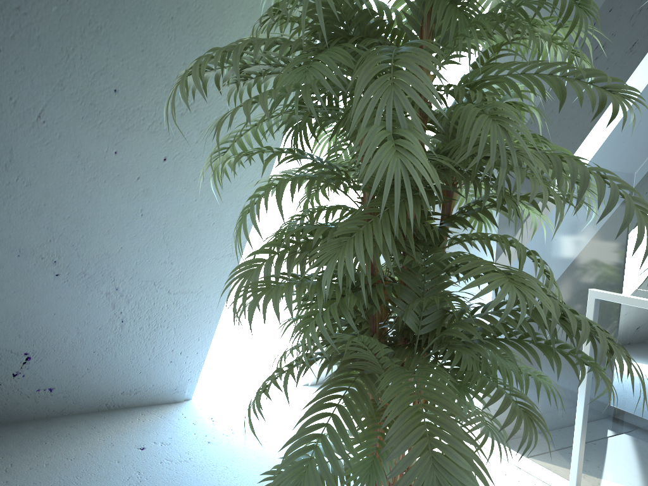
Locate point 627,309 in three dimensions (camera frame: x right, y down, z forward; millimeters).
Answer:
(1110, 244, 2052)

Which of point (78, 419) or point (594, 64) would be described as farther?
point (78, 419)

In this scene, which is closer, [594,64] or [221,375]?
[594,64]

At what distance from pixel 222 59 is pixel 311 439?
0.80 metres

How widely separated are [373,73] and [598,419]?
5.96 ft

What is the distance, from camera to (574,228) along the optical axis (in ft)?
7.38

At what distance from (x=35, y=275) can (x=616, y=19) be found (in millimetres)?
2366

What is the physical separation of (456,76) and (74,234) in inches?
61.6

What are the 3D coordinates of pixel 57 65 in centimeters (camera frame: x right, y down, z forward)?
(-76, -50, 159)

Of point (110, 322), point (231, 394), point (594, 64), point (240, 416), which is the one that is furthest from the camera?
point (231, 394)

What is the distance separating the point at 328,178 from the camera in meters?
1.21

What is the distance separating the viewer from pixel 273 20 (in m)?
1.19

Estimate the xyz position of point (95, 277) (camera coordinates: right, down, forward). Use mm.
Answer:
(-891, 135, 2191)

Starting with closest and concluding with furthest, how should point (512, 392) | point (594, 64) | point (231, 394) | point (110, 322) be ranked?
point (512, 392)
point (594, 64)
point (110, 322)
point (231, 394)

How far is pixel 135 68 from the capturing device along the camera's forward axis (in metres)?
1.68

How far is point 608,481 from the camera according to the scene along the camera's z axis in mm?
2108

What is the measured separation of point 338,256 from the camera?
1.03 m

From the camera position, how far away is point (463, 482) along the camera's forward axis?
0.84 metres

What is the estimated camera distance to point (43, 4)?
1475mm

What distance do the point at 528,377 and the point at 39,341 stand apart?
1975 millimetres

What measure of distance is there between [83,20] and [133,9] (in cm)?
14

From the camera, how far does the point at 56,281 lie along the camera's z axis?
2.13 metres

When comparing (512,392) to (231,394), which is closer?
(512,392)
